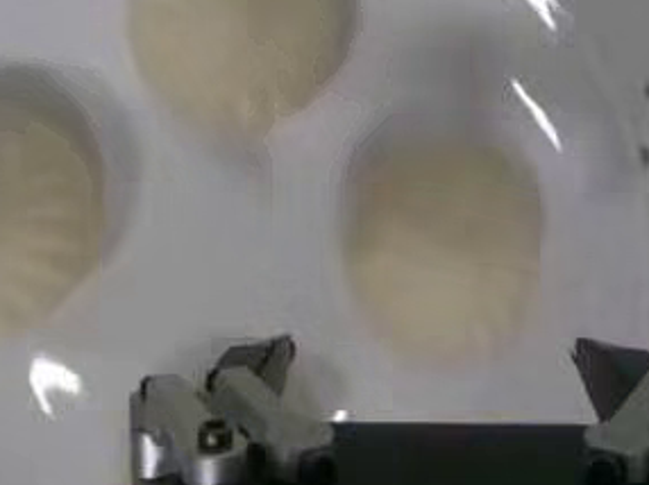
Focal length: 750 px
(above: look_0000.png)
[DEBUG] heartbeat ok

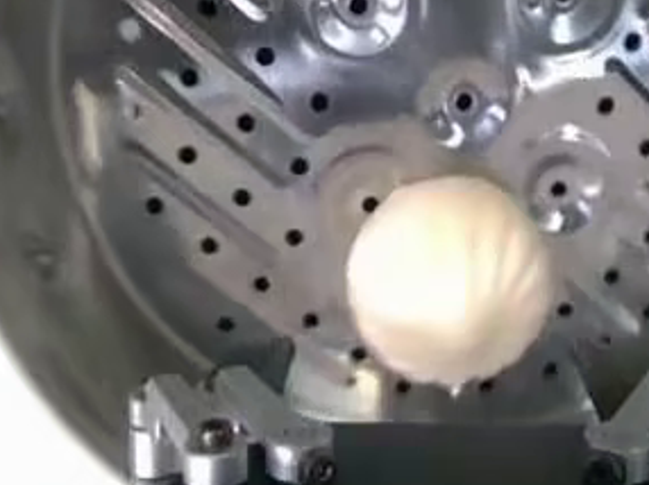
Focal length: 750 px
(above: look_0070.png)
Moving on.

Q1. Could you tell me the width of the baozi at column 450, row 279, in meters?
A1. approx. 0.074 m

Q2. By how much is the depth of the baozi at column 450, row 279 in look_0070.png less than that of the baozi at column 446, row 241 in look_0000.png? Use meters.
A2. 0.057 m

